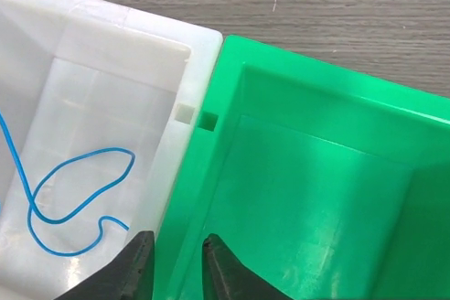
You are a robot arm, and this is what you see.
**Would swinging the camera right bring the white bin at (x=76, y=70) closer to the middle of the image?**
No

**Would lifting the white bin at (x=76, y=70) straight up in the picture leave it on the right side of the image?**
No

